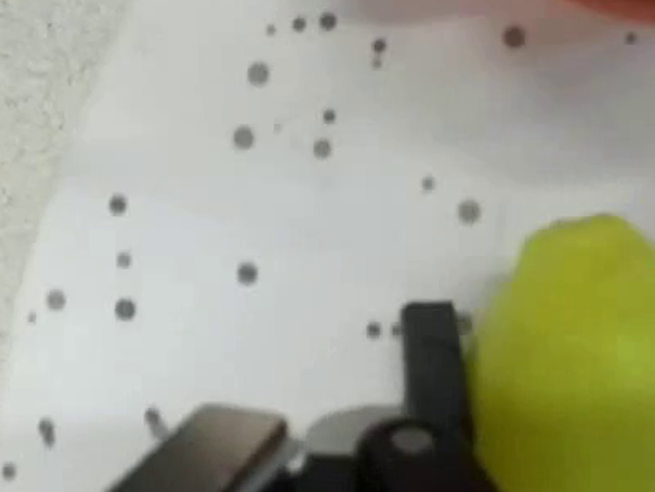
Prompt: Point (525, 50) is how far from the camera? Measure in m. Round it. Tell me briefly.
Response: The distance from the camera to point (525, 50) is 0.17 m.

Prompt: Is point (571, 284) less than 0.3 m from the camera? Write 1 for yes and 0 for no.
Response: 1

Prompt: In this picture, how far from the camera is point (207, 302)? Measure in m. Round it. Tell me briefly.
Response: Seen from the camera, point (207, 302) lies at a depth of 0.18 m.

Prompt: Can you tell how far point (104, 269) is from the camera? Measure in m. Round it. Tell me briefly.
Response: In camera coordinates, point (104, 269) has a depth of 0.19 m.

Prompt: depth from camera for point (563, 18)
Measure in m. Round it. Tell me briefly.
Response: Point (563, 18) is at a depth of 0.17 m.

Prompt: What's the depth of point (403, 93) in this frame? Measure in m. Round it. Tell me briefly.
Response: Point (403, 93) lies at roughly 0.17 m from the camera.

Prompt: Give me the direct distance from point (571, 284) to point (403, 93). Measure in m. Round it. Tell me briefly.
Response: Point (403, 93) lies at a distance from point (571, 284) of about 0.04 m.

